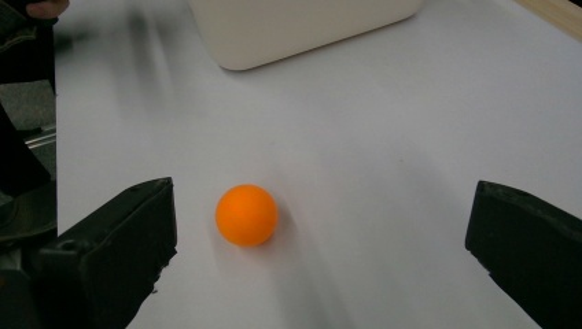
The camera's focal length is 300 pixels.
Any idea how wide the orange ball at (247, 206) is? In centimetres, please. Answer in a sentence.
The physical width of the orange ball at (247, 206) comes out to 3.8 cm.
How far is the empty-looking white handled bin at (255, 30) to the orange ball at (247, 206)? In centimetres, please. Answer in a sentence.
In the real scene, the empty-looking white handled bin at (255, 30) and the orange ball at (247, 206) are separated by 15.9 cm, point to point.
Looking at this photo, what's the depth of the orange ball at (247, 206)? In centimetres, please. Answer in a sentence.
The camera depth at the orange ball at (247, 206) is 18.4 cm.
